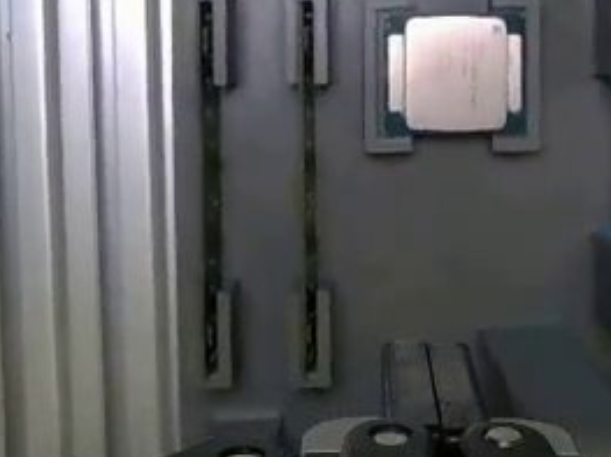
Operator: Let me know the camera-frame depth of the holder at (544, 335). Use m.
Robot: 0.344
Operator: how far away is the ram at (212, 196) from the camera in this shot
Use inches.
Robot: 13.8
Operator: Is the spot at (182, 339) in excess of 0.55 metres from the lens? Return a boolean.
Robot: False
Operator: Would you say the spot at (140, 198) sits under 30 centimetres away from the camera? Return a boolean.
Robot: False
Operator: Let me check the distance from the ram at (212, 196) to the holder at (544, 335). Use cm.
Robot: 13.5
